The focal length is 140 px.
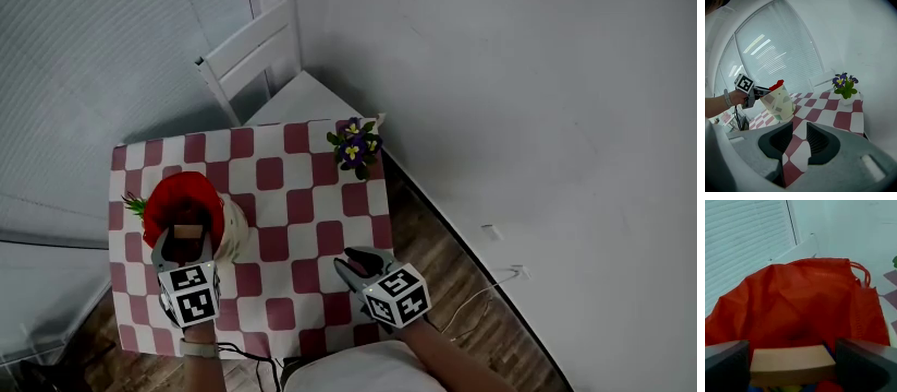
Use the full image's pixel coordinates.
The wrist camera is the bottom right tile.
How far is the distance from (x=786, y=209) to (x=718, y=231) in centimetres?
33.3

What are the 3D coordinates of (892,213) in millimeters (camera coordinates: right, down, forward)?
(460, -388, 541)

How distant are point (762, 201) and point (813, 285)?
532 mm

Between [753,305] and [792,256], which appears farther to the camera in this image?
[792,256]

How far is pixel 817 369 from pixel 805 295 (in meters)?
0.083

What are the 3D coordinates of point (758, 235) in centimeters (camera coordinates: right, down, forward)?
(-17.9, -24.9, 52.5)

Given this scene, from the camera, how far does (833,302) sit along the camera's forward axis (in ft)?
0.478

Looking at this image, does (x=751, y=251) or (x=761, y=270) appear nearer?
(x=761, y=270)

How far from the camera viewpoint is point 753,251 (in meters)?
0.533

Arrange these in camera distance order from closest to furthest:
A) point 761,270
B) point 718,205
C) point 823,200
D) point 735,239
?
1. point 761,270
2. point 718,205
3. point 735,239
4. point 823,200

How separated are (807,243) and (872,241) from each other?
37.2 centimetres

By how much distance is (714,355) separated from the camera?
0.060m

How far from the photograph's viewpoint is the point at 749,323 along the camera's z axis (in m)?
0.170

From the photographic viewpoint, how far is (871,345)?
75 mm

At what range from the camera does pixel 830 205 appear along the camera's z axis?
717 mm

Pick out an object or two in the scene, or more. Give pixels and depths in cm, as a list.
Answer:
- tan wooden block (791, 364): 9.0 cm

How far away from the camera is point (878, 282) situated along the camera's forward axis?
1.388 feet

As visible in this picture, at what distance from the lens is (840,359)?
0.289 ft
